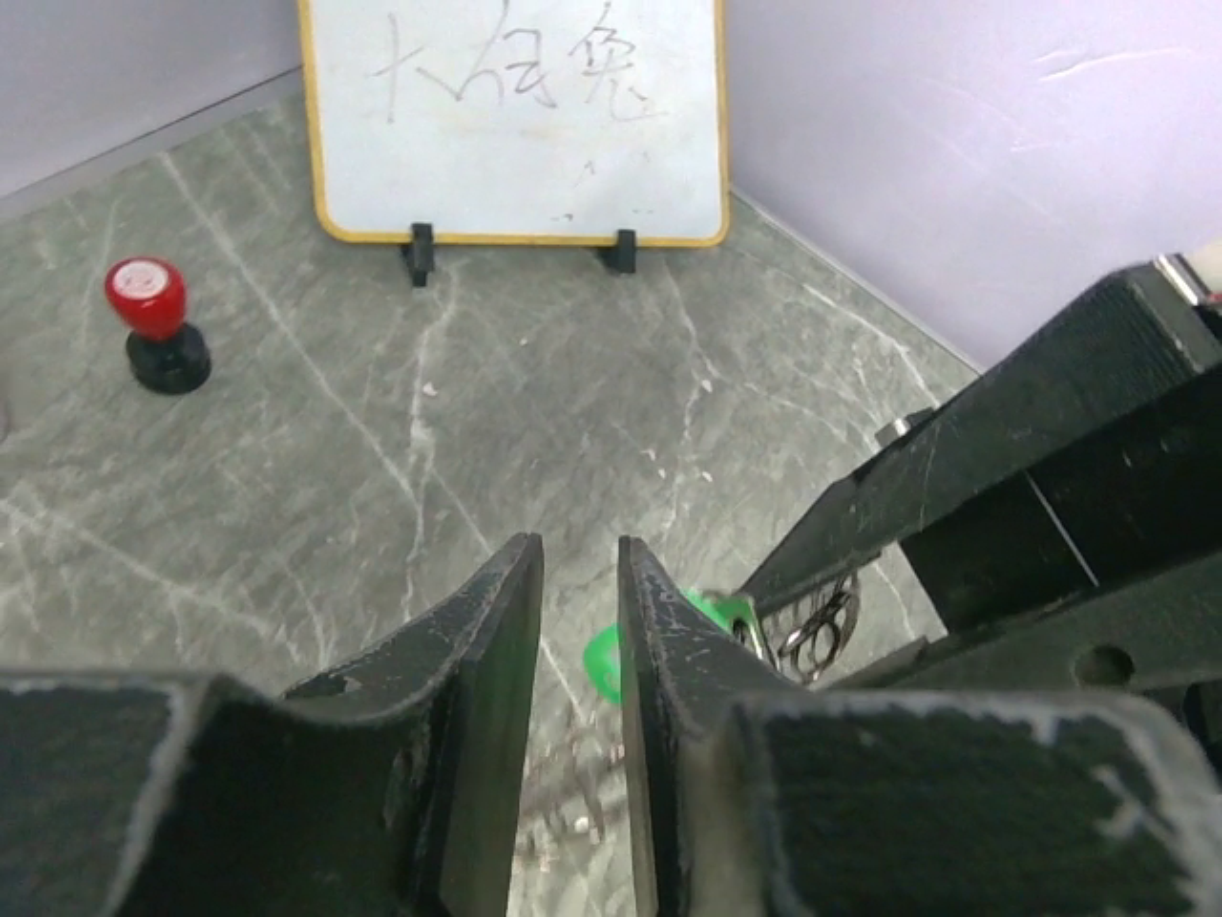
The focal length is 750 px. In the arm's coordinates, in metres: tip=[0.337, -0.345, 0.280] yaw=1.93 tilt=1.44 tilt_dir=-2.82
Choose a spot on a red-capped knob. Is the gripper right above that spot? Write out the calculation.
Red-capped knob: pixel (146, 291)
Where the gripper would land: (470, 779)
Gap right in the image ≈ -0.191 m
Gap up in the image ≈ 0.199 m
Image right, in the arm's axes = (cos(yaw), sin(yaw)) = (cos(1.93), sin(1.93)) = (-0.352, 0.936)
Image up, in the arm's axes = (-sin(yaw), cos(yaw)) = (-0.936, -0.352)
Move = gap right * image right + gap up * image up = -0.191 * (-0.352, 0.936) + 0.199 * (-0.936, -0.352) = (-0.119, -0.249) m
New position = tip + move = (0.337, -0.345) + (-0.119, -0.249) = (0.218, -0.594) m
Length of the move = sqrt((-0.119)^2 + (-0.249)^2) = 0.276 m
Lined up (within 0.02 m)? 0.276 >= 0.02, so no
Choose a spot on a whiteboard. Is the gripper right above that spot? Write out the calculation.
Whiteboard: pixel (537, 123)
Where the gripper would land: (470, 779)
Gap right in the image ≈ -0.010 m (measured in the arm's xy plane; from this camera angle, the point appears right of the landing spot)
Gap up in the image ≈ 0.411 m
Image right, in the arm's axes = (cos(yaw), sin(yaw)) = (cos(1.93), sin(1.93)) = (-0.352, 0.936)
Image up, in the arm's axes = (-sin(yaw), cos(yaw)) = (-0.936, -0.352)
Move = gap right * image right + gap up * image up = -0.010 * (-0.352, 0.936) + 0.411 * (-0.936, -0.352) = (-0.381, -0.154) m
New position = tip + move = (0.337, -0.345) + (-0.381, -0.154) = (-0.044, -0.499) m
Length of the move = sqrt((-0.381)^2 + (-0.154)^2) = 0.411 m
Lined up (within 0.02 m)? 0.411 >= 0.02, so no
